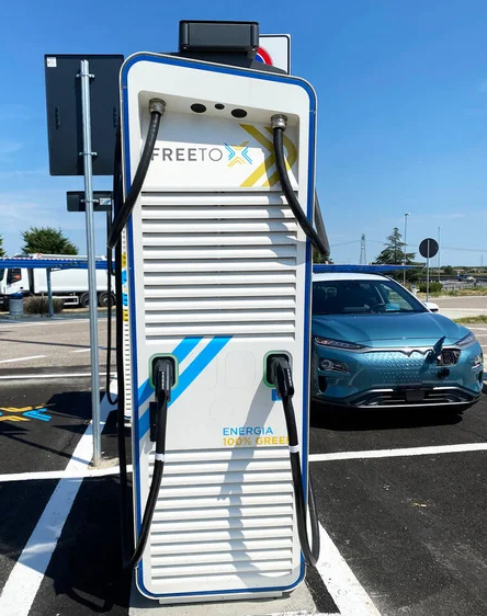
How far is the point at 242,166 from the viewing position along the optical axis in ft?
8.00

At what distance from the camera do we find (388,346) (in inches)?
212

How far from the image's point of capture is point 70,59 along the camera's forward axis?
444cm

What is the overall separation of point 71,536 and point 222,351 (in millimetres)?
1834

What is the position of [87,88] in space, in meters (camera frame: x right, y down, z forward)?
(-1.26, -1.78, 4.38)

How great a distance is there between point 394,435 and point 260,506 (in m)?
3.18

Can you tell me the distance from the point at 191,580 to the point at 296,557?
0.52 m

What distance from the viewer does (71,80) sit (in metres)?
4.48

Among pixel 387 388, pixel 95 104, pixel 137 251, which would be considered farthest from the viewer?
pixel 387 388

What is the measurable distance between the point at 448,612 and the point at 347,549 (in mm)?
706

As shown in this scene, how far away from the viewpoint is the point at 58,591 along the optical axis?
2828 millimetres

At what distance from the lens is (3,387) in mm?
8356

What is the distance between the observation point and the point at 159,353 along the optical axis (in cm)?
245

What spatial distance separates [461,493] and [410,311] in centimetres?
289

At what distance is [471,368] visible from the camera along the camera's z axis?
5.54 metres

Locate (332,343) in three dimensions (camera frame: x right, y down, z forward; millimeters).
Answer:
(920, 367, 5588)

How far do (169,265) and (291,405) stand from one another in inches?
32.7

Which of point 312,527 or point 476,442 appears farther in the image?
point 476,442

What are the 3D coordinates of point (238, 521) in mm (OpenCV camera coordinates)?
(-24, 1026, 2605)

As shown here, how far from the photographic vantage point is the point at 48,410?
682 cm

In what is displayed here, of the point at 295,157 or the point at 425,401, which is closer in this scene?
the point at 295,157

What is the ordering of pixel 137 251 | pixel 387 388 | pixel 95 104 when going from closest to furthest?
pixel 137 251
pixel 95 104
pixel 387 388
